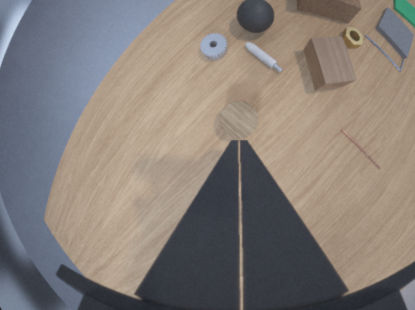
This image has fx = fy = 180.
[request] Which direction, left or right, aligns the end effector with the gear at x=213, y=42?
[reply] left
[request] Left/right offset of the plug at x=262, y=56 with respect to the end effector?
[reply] 2.7 centimetres right
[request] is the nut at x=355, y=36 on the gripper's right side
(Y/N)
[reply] Y
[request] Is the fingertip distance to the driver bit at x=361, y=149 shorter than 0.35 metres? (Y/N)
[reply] Y
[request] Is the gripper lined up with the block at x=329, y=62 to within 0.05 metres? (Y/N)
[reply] N
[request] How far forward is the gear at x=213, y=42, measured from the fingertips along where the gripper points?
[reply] 9.6 centimetres
